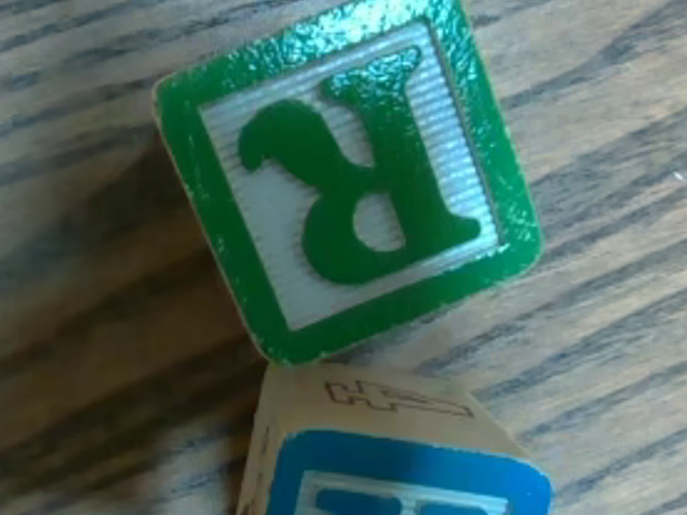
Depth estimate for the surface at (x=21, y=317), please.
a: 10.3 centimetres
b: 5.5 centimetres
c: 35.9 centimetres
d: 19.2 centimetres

a

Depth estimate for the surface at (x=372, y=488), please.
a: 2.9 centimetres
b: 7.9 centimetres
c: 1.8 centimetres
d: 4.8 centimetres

b

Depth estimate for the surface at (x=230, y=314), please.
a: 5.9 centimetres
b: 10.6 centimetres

b

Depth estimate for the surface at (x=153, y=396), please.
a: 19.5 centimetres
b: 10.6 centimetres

b

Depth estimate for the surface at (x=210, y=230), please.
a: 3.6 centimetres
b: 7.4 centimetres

b

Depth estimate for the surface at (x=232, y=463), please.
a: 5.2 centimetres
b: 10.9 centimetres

b

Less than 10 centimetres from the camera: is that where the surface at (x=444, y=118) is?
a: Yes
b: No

a

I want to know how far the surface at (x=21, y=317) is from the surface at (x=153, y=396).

2.0 centimetres

